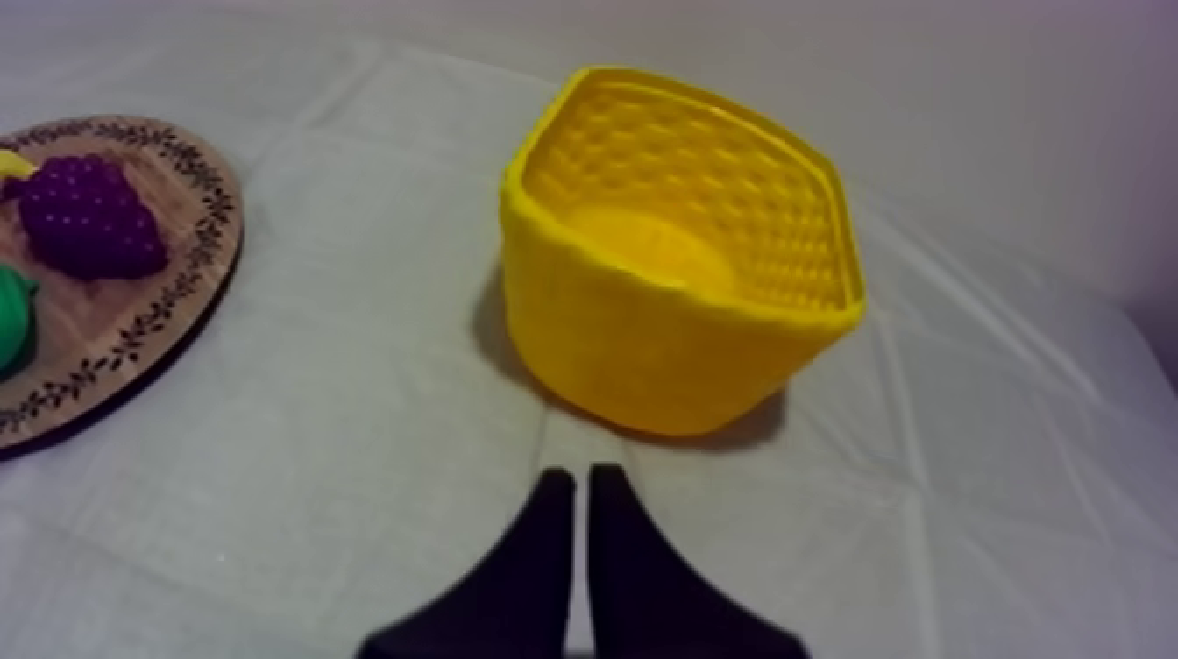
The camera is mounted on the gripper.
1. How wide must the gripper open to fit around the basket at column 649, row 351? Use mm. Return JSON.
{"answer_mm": 160}
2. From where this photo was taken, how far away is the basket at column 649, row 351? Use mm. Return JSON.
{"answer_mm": 293}
